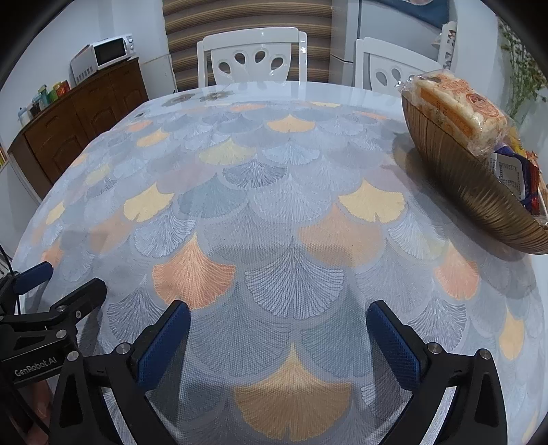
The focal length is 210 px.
Which lies at a shorter distance from the camera: the spot at pixel (142, 149) or the spot at pixel (163, 299)?
A: the spot at pixel (163, 299) B: the spot at pixel (142, 149)
A
Which lies at a shorter distance from the camera: the spot at pixel (122, 267) or the spot at pixel (260, 360)?
A: the spot at pixel (122, 267) B: the spot at pixel (260, 360)
B
Please report the distance between the lens and the spot at pixel (424, 220).
A: 0.266 meters B: 0.140 meters
B
Estimate depth: the spot at pixel (159, 232).
A: 0.072 meters B: 0.142 meters C: 0.037 meters
B
Depth reading at the spot at pixel (366, 238)?
A: 0.135 meters B: 0.280 meters C: 0.584 meters
A
what's the real distance the spot at pixel (163, 299) to the spot at pixel (366, 238)
A: 0.459 meters B: 0.075 meters C: 0.251 meters D: 0.137 meters
D
